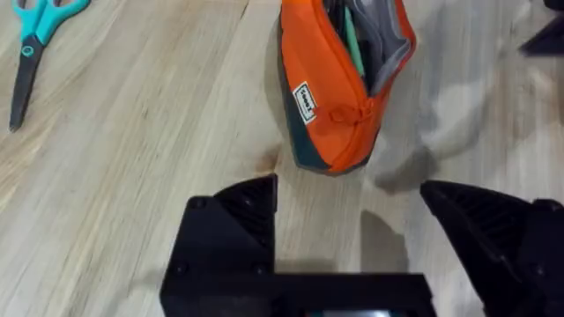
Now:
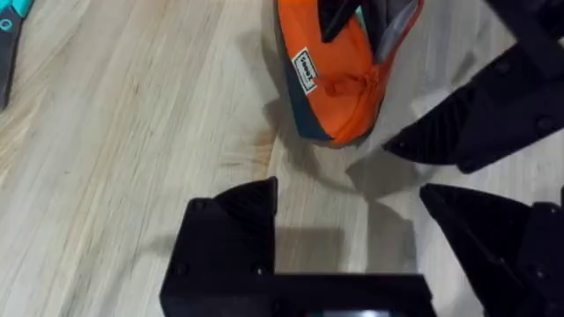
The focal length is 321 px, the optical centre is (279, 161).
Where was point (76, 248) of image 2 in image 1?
[75, 266]
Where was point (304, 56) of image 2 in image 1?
[304, 89]
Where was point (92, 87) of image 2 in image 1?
[104, 111]
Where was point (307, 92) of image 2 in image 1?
[306, 121]
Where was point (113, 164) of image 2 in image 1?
[118, 184]
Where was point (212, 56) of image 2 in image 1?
[219, 87]
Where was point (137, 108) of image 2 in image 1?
[144, 132]
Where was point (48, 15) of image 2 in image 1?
[68, 44]
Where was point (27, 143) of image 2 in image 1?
[37, 161]
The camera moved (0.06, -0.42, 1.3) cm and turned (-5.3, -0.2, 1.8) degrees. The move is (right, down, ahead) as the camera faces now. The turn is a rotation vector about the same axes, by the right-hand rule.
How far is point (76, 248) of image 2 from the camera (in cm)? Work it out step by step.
Match in image 1: (75, 266)
Lens distortion: small
Without the rotation = (75, 266) rotated by (5.3, 0.2, -1.8) degrees = (85, 240)
Shift in x = 85 − 76 = 9 px, too small to triangulate
Depth by eye ≈ 28.2 cm
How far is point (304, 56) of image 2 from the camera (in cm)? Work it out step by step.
Match in image 1: (304, 89)
Lens distortion: small
Without the rotation = (304, 89) rotated by (5.3, 0.2, -1.8) degrees = (303, 56)
Shift in x = 303 − 304 = -1 px, too small to triangulate
Depth by eye ≈ 28.1 cm
